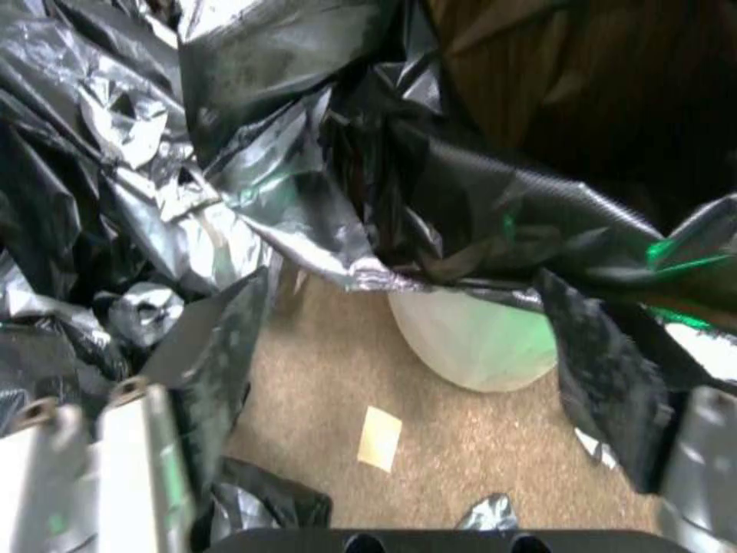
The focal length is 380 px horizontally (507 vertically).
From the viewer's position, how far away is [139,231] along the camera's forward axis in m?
0.315

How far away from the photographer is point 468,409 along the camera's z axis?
35.9cm

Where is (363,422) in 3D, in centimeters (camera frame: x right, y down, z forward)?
(-0.7, 10.2, 35.7)

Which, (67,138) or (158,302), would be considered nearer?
(67,138)

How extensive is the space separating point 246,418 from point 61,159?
223mm

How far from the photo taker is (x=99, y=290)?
350 millimetres

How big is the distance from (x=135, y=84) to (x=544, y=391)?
1.368 ft

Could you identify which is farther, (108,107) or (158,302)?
(158,302)

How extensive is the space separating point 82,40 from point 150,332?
0.644ft

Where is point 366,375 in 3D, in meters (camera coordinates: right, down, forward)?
(-0.004, 0.071, 0.373)

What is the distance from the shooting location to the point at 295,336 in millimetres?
389

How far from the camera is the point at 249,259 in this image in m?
0.349

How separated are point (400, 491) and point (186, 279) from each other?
239 mm

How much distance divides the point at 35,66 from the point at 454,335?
34.5cm

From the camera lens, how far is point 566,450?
345 millimetres

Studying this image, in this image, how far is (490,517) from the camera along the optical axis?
1.075ft

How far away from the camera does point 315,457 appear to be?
34.6 centimetres

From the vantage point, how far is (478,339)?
0.904 ft

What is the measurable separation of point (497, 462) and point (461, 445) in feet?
0.111

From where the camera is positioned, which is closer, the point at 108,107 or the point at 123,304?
the point at 108,107

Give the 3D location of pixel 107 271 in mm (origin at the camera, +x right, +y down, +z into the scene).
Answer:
(-243, -5, 342)
